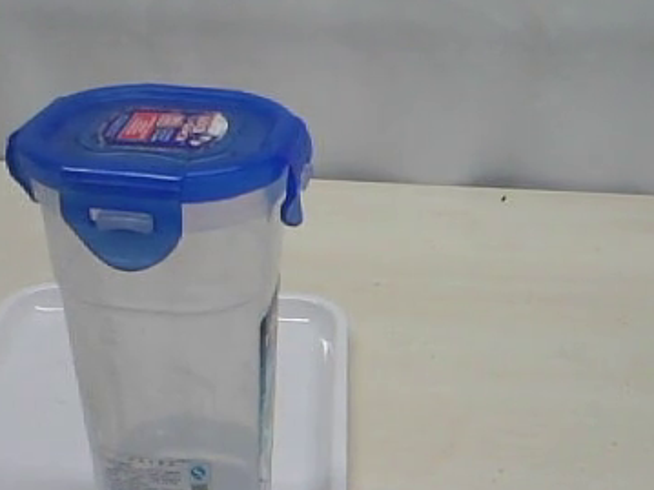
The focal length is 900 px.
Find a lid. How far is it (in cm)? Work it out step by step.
Pixel: (135, 152)
Edges: (61, 194), (305, 125)
Size in pixels = sqrt((305 - 61)^2 + (194 - 125)^2) = 254 px
Actual size ≈ 7.4 cm
Distance from the camera = focal length * actual size / size in pixels = 900 * 7.4 / 254 = 26.2 cm
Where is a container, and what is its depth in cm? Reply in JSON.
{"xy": [168, 188], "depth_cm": 23.1}
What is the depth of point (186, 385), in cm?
28.4
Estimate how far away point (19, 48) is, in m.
0.640
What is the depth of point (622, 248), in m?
0.617
